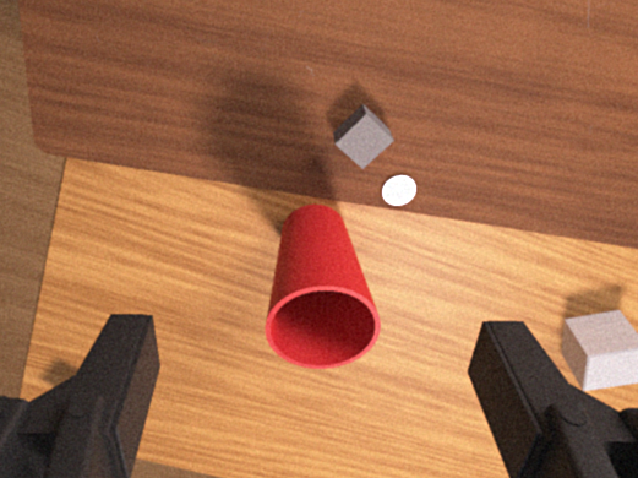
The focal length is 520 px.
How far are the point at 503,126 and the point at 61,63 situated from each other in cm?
27.7

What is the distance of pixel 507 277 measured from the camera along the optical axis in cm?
42.2

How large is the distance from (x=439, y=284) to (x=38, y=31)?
32.7cm

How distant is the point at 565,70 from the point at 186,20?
0.23 m

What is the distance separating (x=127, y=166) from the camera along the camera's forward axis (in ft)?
1.13

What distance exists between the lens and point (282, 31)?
303 millimetres

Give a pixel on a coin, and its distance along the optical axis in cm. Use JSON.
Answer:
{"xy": [398, 189], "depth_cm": 36.5}

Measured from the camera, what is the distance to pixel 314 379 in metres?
0.48

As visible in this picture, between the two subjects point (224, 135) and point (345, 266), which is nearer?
point (345, 266)

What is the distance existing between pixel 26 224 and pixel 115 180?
3.187ft

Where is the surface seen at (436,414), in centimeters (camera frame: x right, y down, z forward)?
(11.6, 17.5, 52.0)

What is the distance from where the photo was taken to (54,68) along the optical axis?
0.30m

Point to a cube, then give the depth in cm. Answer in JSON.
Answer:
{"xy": [603, 351], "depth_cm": 41.8}

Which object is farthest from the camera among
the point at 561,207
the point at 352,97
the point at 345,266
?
the point at 561,207

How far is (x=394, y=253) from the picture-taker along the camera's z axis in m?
0.40

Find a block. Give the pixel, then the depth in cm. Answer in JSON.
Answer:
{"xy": [363, 136], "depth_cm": 32.5}

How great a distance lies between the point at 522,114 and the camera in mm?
342

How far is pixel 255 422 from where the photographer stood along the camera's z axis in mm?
512

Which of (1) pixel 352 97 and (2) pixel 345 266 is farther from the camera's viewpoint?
(1) pixel 352 97

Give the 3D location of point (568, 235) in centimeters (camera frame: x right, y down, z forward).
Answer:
(18.5, -0.2, 40.0)

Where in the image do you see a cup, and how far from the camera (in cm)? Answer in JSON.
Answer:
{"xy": [320, 314], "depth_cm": 34.9}
